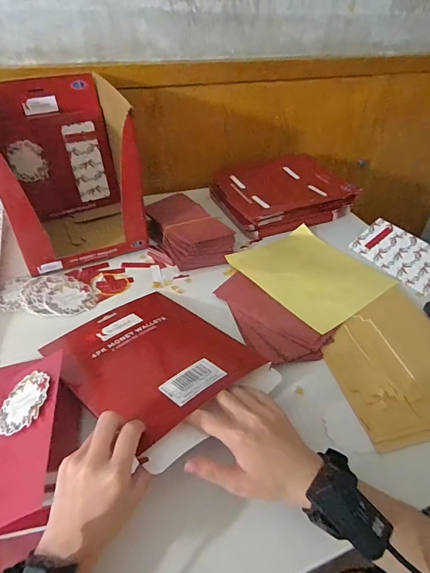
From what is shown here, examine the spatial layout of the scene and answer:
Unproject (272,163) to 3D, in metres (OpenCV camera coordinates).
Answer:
(0.135, -0.287, 0.875)

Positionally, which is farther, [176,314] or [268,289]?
[268,289]

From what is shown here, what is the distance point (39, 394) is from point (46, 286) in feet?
0.76

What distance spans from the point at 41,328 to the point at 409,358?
51.8cm

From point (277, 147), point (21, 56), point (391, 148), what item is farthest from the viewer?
point (391, 148)

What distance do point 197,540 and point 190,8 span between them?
85.6 centimetres

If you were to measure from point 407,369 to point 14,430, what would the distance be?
0.48 metres

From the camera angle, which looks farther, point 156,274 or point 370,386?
point 156,274

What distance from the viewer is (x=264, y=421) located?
1.207ft

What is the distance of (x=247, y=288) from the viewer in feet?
2.00

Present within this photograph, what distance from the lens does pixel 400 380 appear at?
48.7 cm

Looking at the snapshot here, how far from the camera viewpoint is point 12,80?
62.9 cm

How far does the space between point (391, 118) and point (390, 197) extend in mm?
285

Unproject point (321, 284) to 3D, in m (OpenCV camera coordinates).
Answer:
(0.181, -0.004, 0.628)

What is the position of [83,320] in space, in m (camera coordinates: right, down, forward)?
(-0.193, 0.050, 0.555)

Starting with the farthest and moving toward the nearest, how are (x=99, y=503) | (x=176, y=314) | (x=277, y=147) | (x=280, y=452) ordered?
1. (x=277, y=147)
2. (x=176, y=314)
3. (x=280, y=452)
4. (x=99, y=503)

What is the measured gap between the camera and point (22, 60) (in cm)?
68.3

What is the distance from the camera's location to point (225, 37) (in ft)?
2.57

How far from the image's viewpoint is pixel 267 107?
2.834ft

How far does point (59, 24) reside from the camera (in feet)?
2.17

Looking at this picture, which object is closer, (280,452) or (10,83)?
(280,452)

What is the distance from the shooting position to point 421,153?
1.33 m

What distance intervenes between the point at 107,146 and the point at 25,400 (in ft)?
1.67
